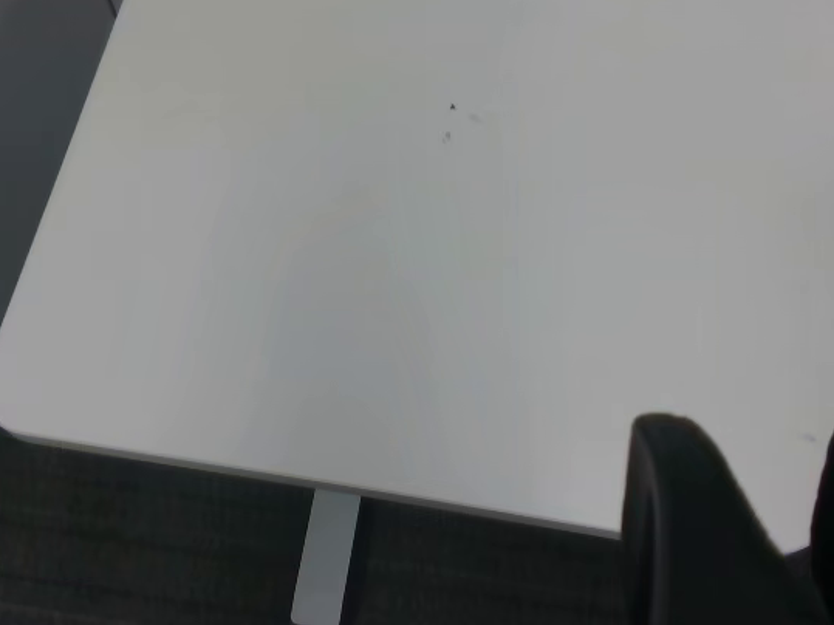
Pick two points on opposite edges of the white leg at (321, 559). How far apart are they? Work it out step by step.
Physical size ~ 5.5 cm
Endpoints: (302, 556), (348, 564)
Apparent size = sqrt((348 - 302)**2 + (564 - 556)**2) = 47 px
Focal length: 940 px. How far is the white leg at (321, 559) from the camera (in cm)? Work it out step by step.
Depth = focal length * physical size / apparent size = 940 * 5.5 / 47 = 110.0 cm
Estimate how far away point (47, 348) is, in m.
0.513
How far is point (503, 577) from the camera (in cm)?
112.3
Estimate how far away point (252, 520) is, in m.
1.171
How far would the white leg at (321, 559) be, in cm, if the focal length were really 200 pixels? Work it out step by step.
Depth = focal length * physical size / apparent size = 200 * 5.5 / 47 = 23.4 cm
